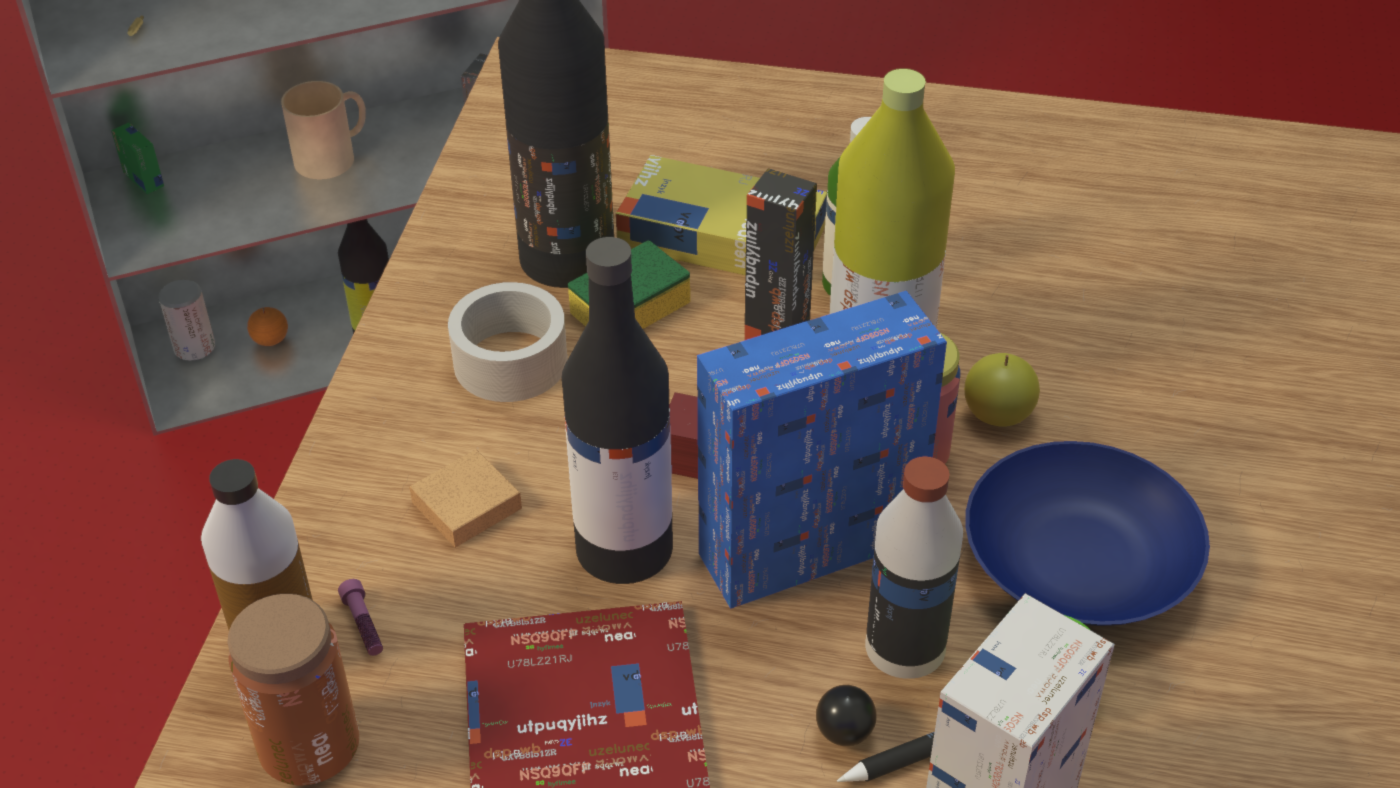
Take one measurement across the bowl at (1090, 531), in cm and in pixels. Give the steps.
Physical size ≈ 18.3 cm
Opposite edges: (972, 490), (1203, 572)
Size in pixels = √((1203 - 972)² + (572 - 490)²) = 245 px
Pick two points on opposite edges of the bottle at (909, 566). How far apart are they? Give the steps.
Physical size ≈ 5.8 cm
Opposite edges: (873, 561), (957, 573)
Size in pixels = √((957 - 873)² + (573 - 561)²) = 85 px
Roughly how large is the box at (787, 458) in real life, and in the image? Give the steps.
Physical size ≈ 18.2 cm
Opposite edges: (698, 486), (937, 412)
Size in pixels = √((937 - 698)² + (486 - 412)²) = 250 px
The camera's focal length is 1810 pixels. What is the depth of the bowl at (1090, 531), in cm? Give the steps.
Distance from the camera = focal length × physical size / size in pixels = 1810 × 18.3 / 245 = 135.2 cm
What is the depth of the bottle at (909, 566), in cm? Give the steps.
Distance from the camera = focal length × physical size / size in pixels = 1810 × 5.8 / 85 = 123.5 cm
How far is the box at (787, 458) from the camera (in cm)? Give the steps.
Distance from the camera = focal length × physical size / size in pixels = 1810 × 18.2 / 250 = 131.8 cm
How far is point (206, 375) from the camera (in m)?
2.88
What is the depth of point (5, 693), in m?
2.45
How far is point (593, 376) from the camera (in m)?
1.25
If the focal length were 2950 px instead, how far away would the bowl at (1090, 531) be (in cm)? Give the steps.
Distance from the camera = focal length × physical size / size in pixels = 2950 × 18.3 / 245 = 220.3 cm
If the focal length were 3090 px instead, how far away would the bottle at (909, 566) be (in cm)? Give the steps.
Distance from the camera = focal length × physical size / size in pixels = 3090 × 5.8 / 85 = 210.8 cm
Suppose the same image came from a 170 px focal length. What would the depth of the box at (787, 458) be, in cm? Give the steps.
Distance from the camera = focal length × physical size / size in pixels = 170 × 18.2 / 250 = 12.4 cm
